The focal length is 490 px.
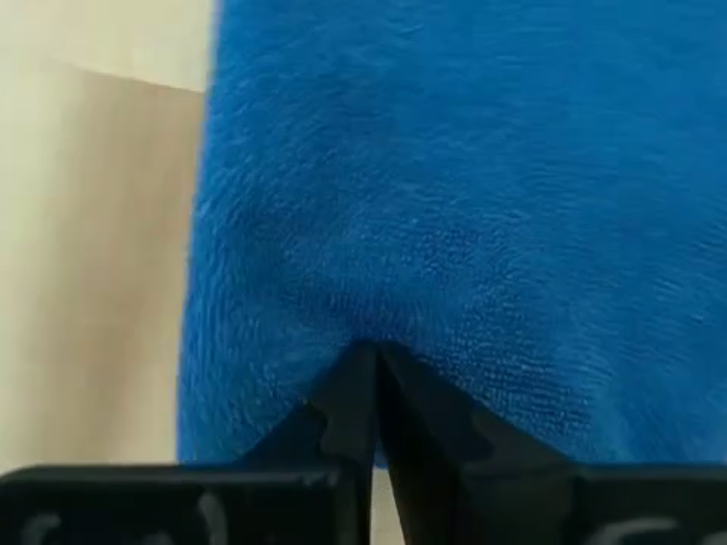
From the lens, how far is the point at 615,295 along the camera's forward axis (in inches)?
4.37

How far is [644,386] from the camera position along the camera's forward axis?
0.370 ft

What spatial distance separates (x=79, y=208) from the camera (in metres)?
0.090

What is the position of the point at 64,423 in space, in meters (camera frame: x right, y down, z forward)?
(-0.060, 0.030, 0.094)

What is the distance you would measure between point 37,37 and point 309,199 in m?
0.058

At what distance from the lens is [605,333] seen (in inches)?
4.36

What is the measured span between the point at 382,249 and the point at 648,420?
0.235 ft

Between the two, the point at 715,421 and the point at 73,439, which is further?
the point at 715,421

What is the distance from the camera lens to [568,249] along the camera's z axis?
0.358 feet

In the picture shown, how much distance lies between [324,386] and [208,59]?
0.065 m

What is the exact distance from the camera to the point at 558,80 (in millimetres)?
106

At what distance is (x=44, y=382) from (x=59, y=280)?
0.021 m

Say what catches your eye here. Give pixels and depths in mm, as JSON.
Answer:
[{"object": "blue towel", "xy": [364, 321], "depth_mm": 103}]

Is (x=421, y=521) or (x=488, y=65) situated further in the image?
(x=488, y=65)

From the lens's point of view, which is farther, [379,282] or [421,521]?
[379,282]

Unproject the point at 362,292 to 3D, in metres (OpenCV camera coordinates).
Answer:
(0.000, 0.004, 0.103)

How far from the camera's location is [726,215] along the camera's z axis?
0.113 metres

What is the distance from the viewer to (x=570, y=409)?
0.109 meters
